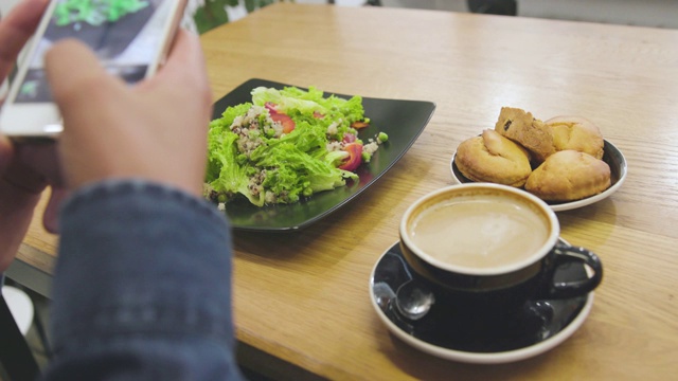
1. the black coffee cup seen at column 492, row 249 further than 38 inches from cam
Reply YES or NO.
NO
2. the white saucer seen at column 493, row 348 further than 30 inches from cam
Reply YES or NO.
NO
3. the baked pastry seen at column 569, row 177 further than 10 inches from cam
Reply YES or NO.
YES
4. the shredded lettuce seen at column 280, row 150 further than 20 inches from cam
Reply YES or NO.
YES
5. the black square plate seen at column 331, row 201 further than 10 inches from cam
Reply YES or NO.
YES
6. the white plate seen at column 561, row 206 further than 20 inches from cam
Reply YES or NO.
YES
